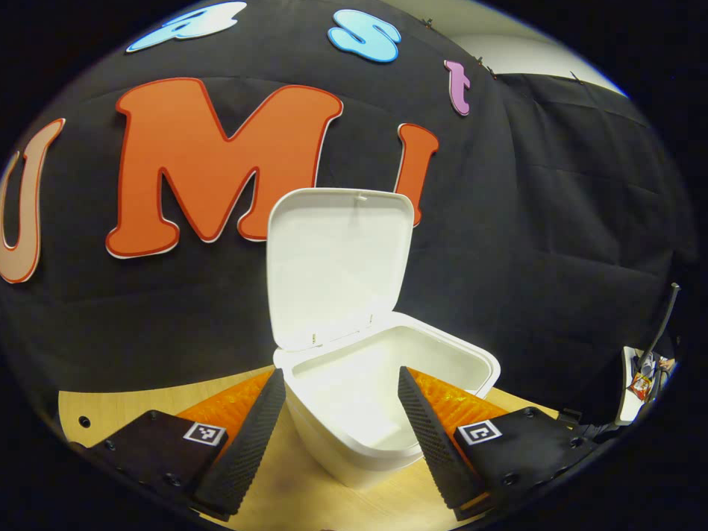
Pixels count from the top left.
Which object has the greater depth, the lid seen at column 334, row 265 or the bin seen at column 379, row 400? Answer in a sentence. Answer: Of the pair the lid seen at column 334, row 265 and the bin seen at column 379, row 400, the one farther out is the bin.
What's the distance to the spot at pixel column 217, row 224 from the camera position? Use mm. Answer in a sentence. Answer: Seen from the camera, the spot at pixel column 217, row 224 lies at a depth of 319 millimetres.
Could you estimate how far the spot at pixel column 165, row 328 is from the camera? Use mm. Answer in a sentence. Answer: The camera sees the spot at pixel column 165, row 328 at a depth of 316 millimetres.
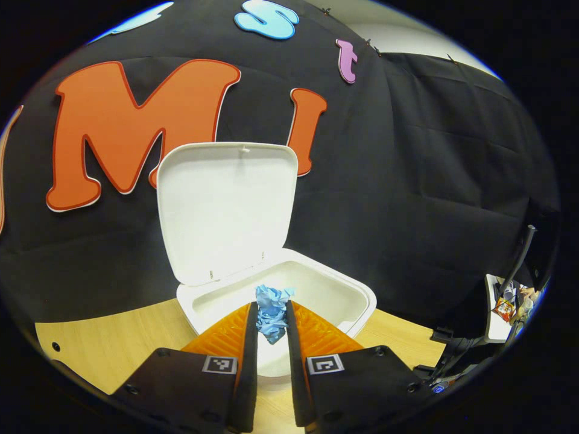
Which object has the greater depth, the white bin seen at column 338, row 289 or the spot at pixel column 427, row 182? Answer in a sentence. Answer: Of the pair the white bin seen at column 338, row 289 and the spot at pixel column 427, row 182, the one farther out is the spot at pixel column 427, row 182.
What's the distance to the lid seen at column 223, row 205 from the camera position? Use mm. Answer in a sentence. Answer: Seen from the camera, the lid seen at column 223, row 205 lies at a depth of 233 millimetres.
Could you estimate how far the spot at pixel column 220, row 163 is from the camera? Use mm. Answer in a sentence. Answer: The camera sees the spot at pixel column 220, row 163 at a depth of 208 millimetres.
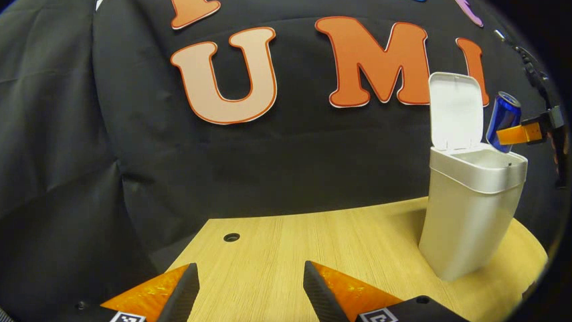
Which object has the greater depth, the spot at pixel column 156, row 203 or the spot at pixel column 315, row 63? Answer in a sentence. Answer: Of the pair the spot at pixel column 156, row 203 and the spot at pixel column 315, row 63, the one farther out is the spot at pixel column 156, row 203.
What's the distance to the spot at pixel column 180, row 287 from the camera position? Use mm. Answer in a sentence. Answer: Seen from the camera, the spot at pixel column 180, row 287 lies at a depth of 91 millimetres.
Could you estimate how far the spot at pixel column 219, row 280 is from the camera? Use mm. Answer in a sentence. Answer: The camera sees the spot at pixel column 219, row 280 at a depth of 415 millimetres.
